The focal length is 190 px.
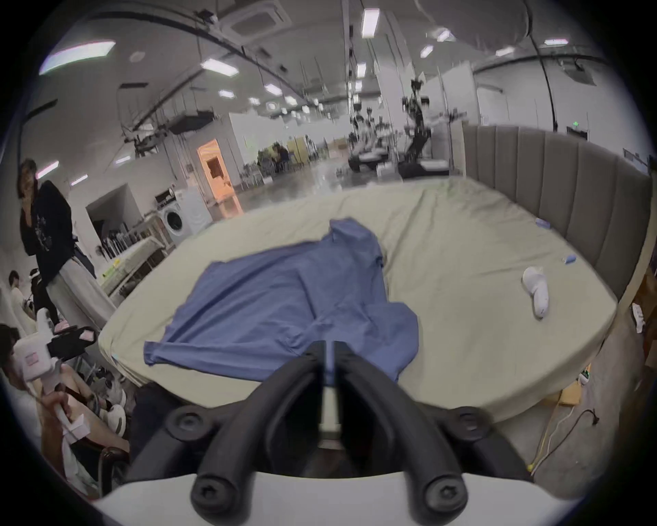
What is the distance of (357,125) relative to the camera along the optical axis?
3.24 meters

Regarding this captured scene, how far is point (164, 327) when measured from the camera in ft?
1.38

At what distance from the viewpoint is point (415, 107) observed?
175.4 cm

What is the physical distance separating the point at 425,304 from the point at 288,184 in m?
4.80

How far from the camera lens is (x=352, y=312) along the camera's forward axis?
0.34 m

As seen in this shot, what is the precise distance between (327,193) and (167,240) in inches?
128.68

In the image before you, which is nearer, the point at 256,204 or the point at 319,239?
the point at 319,239

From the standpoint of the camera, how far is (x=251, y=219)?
1049mm

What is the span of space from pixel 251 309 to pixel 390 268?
0.34m

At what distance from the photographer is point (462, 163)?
2371 mm

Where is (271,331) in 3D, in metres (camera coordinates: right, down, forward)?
(-0.110, 0.130, 0.351)

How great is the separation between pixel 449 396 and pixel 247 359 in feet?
1.07

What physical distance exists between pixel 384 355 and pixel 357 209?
2.128 ft

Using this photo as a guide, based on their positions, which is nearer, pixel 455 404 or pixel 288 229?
pixel 455 404

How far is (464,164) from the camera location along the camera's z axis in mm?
913

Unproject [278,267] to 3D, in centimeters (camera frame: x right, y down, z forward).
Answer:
(-14.2, 1.2, 54.2)

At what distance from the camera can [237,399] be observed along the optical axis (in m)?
0.24

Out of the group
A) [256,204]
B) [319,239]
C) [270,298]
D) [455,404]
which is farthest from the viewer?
[256,204]

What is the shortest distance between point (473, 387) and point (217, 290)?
612mm

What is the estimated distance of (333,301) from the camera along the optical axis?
38.5 cm

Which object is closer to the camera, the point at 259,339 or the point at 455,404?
the point at 455,404

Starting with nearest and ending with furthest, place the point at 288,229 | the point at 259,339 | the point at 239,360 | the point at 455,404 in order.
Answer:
the point at 455,404
the point at 239,360
the point at 259,339
the point at 288,229

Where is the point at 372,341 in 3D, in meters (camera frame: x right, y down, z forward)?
(0.069, 0.120, 0.282)
